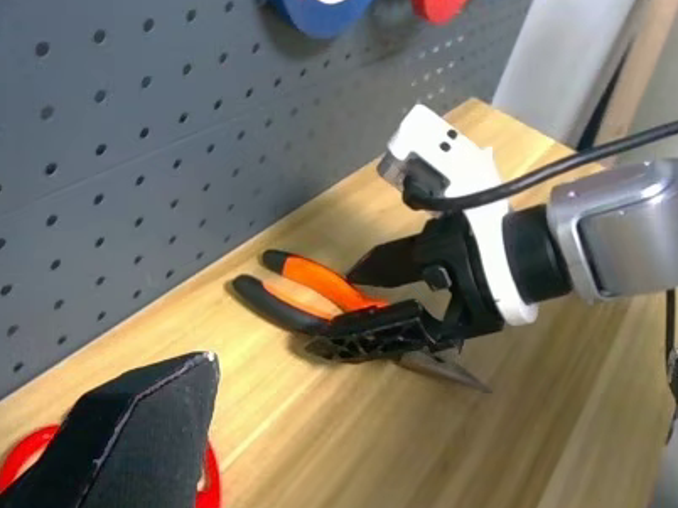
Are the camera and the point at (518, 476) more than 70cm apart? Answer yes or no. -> no
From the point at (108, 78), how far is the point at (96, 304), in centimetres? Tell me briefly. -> About 12.1cm.
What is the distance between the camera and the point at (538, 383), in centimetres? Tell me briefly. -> 39.4cm from the camera.
